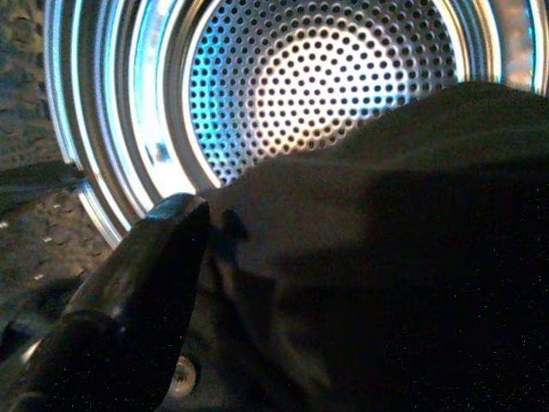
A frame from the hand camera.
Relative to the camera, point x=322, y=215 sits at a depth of 0.089 m.
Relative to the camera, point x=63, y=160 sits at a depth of 0.397 m.
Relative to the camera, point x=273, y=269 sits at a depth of 0.094 m.
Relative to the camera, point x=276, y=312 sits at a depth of 0.091 m.
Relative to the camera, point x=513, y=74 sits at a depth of 0.338 m.
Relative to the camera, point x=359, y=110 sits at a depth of 0.409 m.
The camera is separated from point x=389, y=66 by 0.386 m.
